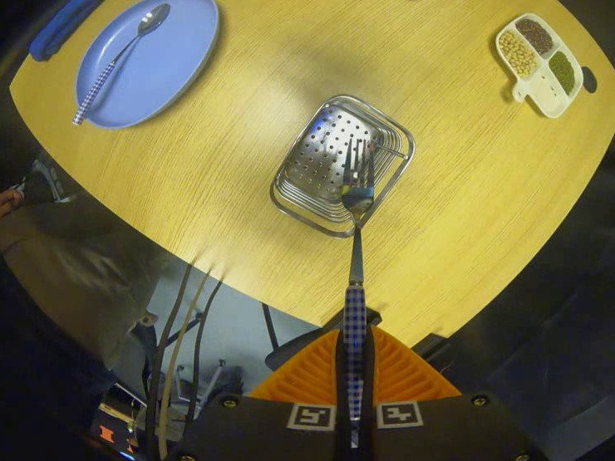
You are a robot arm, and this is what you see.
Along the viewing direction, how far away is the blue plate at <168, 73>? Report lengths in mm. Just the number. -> 221
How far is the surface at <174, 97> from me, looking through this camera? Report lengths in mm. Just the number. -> 214
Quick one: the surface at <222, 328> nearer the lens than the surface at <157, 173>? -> no
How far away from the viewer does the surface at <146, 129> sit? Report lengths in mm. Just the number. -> 252
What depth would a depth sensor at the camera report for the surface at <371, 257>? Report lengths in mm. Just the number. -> 323
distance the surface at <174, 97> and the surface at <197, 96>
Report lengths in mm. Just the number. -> 33
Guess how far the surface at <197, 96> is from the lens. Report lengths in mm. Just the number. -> 240
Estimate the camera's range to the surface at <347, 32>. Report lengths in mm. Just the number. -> 211
